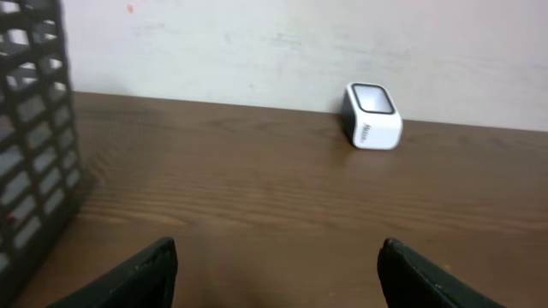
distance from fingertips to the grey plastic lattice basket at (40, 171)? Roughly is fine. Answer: 23 cm
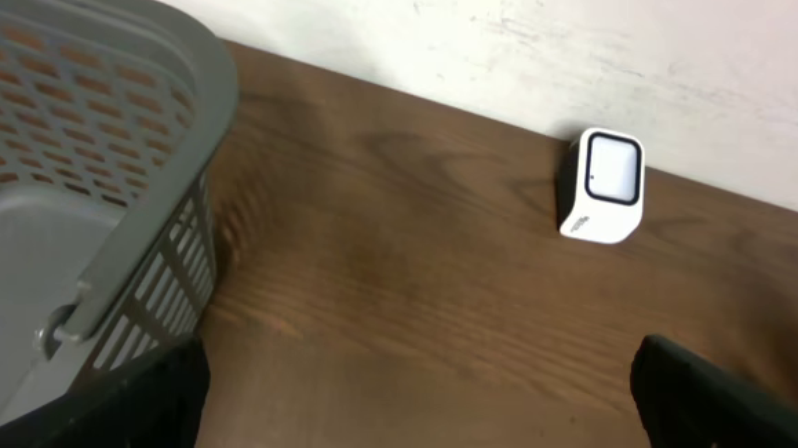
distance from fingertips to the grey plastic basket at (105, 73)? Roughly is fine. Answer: 32 cm
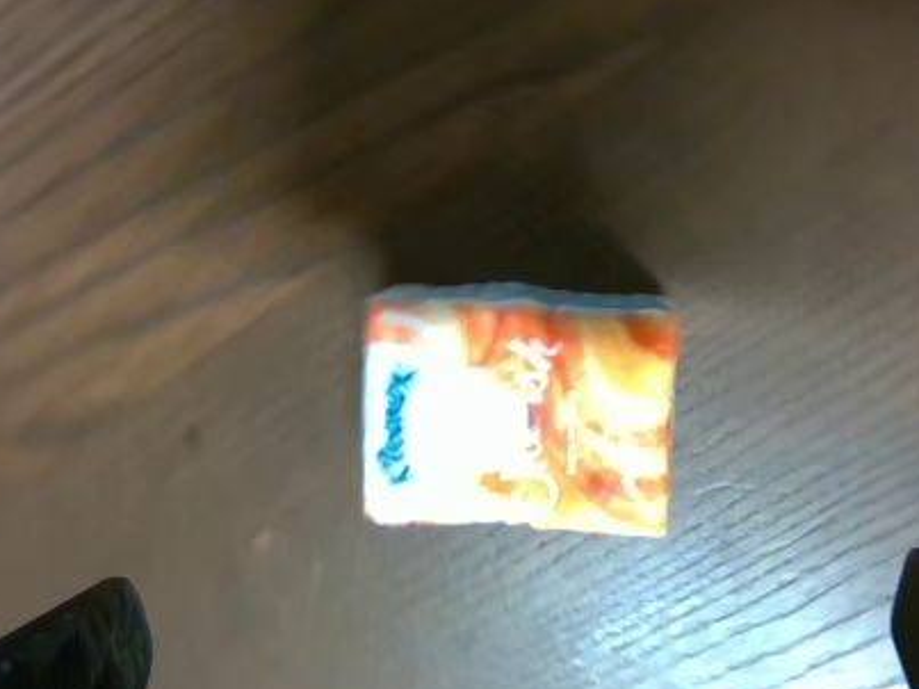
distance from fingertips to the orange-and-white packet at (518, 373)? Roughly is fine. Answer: 8 cm
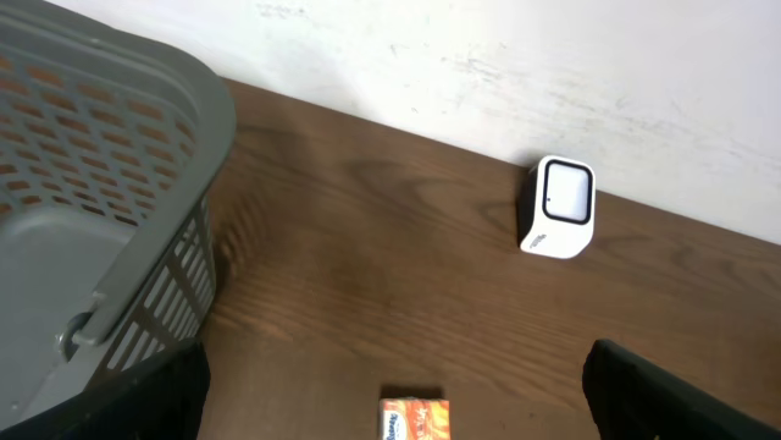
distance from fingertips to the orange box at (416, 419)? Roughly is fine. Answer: 35 cm
